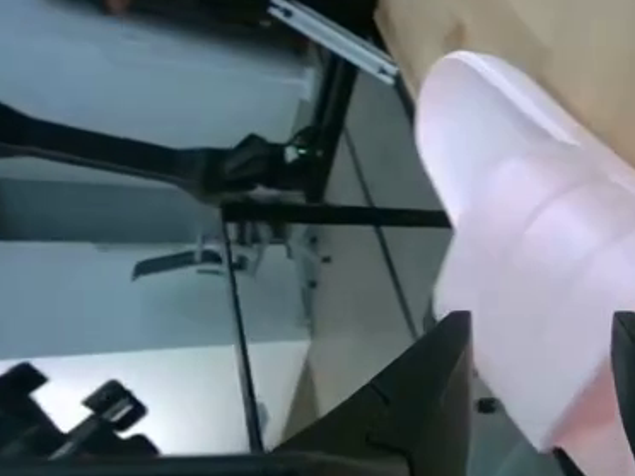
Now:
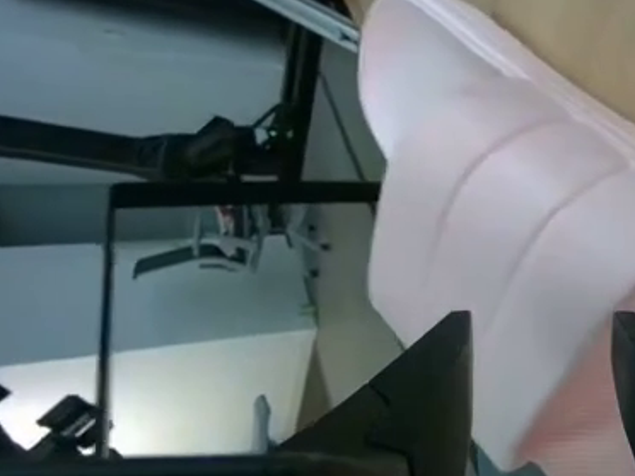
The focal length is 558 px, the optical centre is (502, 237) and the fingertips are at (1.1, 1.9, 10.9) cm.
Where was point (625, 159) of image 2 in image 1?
out of view
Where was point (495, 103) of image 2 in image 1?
[551, 163]
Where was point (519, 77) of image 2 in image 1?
[567, 142]
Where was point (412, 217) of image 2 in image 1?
[482, 252]
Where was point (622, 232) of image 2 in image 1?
out of view
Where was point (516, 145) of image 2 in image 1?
[568, 199]
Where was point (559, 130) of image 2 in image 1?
[600, 188]
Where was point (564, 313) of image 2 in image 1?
[596, 328]
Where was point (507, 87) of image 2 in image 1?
[558, 150]
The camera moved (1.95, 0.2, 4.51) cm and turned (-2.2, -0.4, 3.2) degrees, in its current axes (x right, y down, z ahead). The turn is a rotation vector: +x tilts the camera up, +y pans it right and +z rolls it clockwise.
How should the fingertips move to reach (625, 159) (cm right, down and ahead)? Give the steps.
Match in image 1: out of view, so can't triangulate
Depth ≈ 14.3 cm
Right of the camera = (x − centre x) × depth ÷ focal length = (625 − 502) × 14.3 ÷ 558 = 3.2 cm
Down from the camera = (y − centre y) × depth ÷ focal length = (159 − 237) × 14.3 ÷ 558 = -2.0 cm
Offset = (right, down, depth) − fingertips = (3.2, -2.0, 14.3) − (1.1, 1.9, 10.9) = (2.1, -3.9, 3.4) cm
Is that point where the fingertips would close? no
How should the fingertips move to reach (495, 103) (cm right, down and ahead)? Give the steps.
Match in image 1: (551, 163)
Lens distortion: small
Without the rotation = (551, 163) rotated by (2.2, 0.4, -3.2) degrees = (550, 138)
Parallax in x = 550 − 495 = 55 px
Pixels from centre = 550 − 502 = 48 px
Depth = (focal length × move right − pixels from centre × move ahead) ÷ parallax = (558 × 1.95 − 48 × 4.51) ÷ 55 = (1088.1 − 216.48) ÷ 55 = 871.62 ÷ 55 = 15.8 cm
Right of the camera = (x − centre x) × depth ÷ focal length = (495 − 502) × 15.8 ÷ 558 = -0.2 cm
Down from the camera = (y − centre y) × depth ÷ focal length = (103 − 237) × 15.8 ÷ 558 = -3.8 cm
Offset = (right, down, depth) − fingertips = (-0.2, -3.8, 15.8) − (1.1, 1.9, 10.9) = (-1.3, -5.7, 4.9) cm
Is that point where the fingertips would close? no
